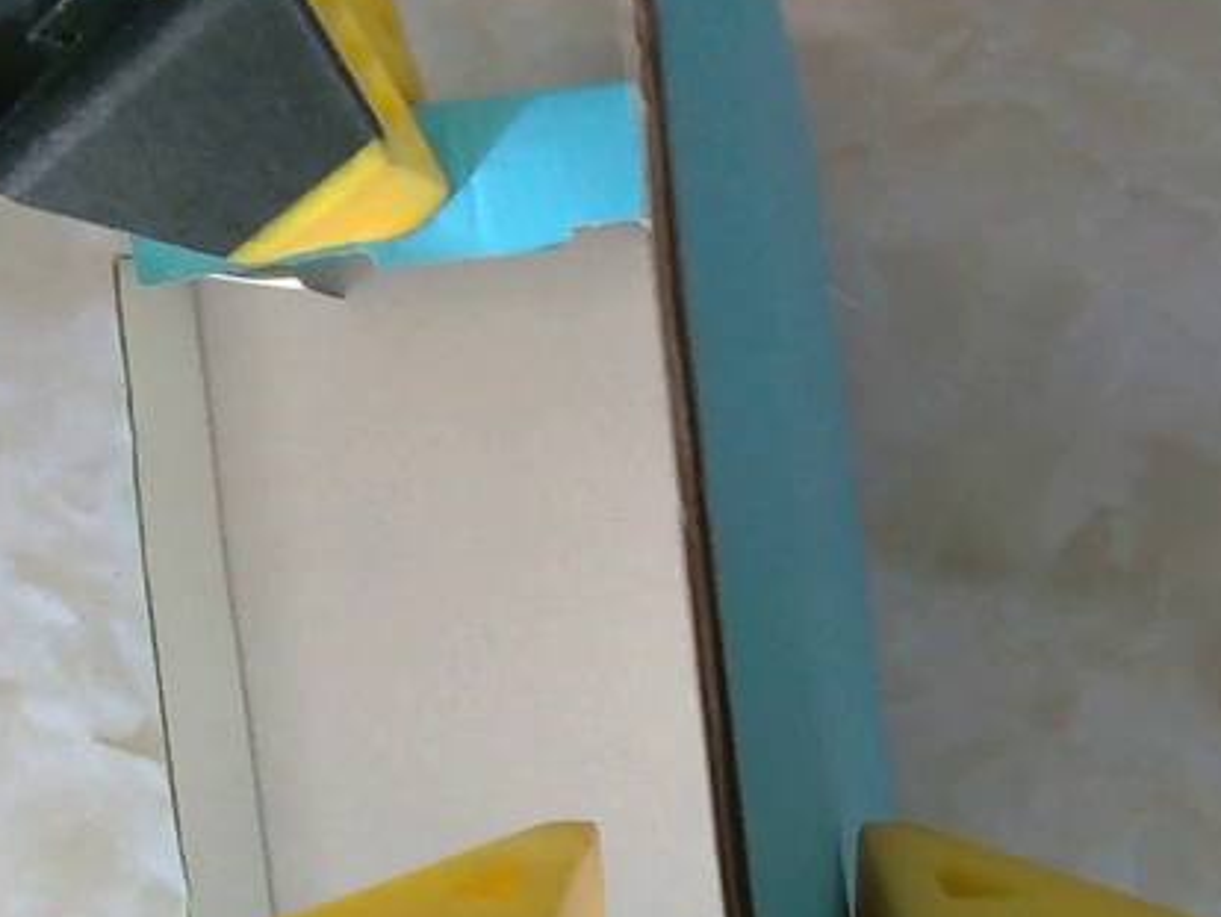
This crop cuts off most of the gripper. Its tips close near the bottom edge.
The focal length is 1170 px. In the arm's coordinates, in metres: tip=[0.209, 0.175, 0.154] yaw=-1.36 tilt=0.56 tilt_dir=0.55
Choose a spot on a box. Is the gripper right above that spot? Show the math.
Box: pixel (502, 532)
Going straight down, the gripper lands at: (871, 672)
Error right in the image ~ -0.079 m
Error up in the image ~ 0.028 m
Image right, in the arm's axes = (cos(yaw), sin(yaw)) = (cos(-1.36), sin(-1.36)) = (0.209, -0.978)
Image up, in the arm's axes = (-sin(yaw), cos(yaw)) = (0.978, 0.209)
Move = error right * image right + error up * image up = -0.079 * (0.209, -0.978) + 0.028 * (0.978, 0.209) = (0.011, 0.083) m
Goal = tip + move = (0.209, 0.175) + (0.011, 0.083) = (0.220, 0.258) m
Distance to move = sqrt(0.011**2 + 0.083**2) = 0.084 m
Lined up (within 0.02 m)? 0.084 >= 0.02, so no
